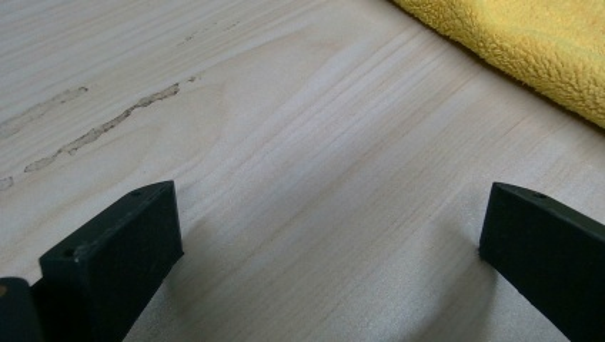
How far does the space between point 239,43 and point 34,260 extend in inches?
4.34

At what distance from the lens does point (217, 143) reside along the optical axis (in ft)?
0.380

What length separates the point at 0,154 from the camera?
0.114 m

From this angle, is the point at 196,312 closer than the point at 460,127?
Yes

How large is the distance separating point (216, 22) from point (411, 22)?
9.2cm

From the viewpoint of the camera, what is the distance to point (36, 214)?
4.07 inches

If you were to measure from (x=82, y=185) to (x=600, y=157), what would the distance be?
0.187 meters

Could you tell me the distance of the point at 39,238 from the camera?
0.328 feet

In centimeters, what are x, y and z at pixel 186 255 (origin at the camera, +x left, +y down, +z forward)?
(3.7, 2.7, 9.8)

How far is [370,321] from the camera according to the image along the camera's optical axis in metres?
0.090

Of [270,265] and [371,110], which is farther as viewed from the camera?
[371,110]

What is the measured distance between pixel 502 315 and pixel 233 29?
0.494 feet

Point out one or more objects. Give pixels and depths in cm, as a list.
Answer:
- yellow towel (542,49): 12.0 cm

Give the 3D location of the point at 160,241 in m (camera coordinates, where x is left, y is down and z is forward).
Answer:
(0.035, 0.017, 0.076)

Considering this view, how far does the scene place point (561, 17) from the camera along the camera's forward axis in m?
0.134

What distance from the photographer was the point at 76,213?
0.104 meters

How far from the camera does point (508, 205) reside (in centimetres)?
7.6

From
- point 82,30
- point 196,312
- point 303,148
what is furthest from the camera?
point 82,30
